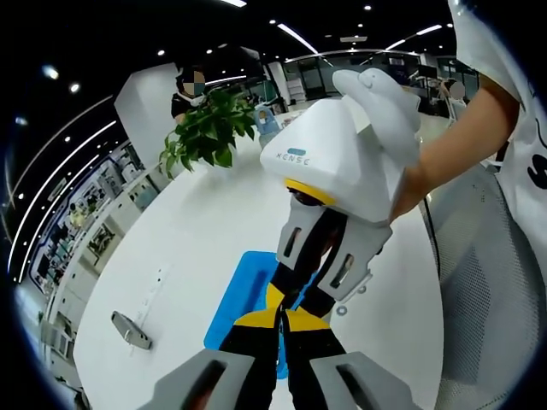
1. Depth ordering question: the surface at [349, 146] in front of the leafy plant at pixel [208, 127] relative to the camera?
yes
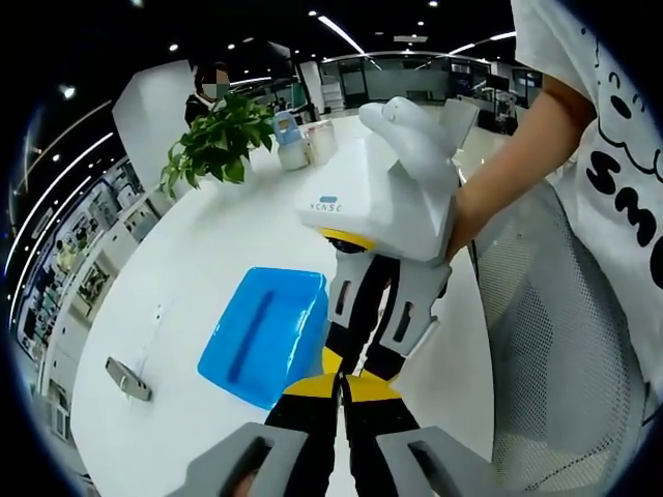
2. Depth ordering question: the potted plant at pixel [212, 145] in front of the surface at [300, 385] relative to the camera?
no
